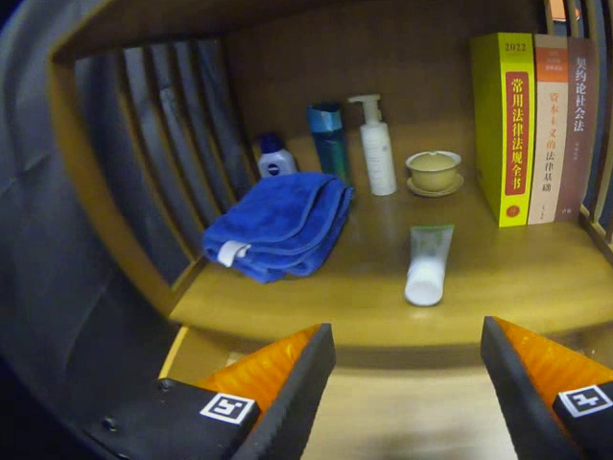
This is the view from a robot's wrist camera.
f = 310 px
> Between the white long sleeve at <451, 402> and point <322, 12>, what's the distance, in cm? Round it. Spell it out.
no white long sleeve in view
> The folded blue towel at <283, 225> is how far from point <503, 221>, in cm? Round it. Spell it out.
twenty-eight centimetres
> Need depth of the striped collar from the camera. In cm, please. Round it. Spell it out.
not in view
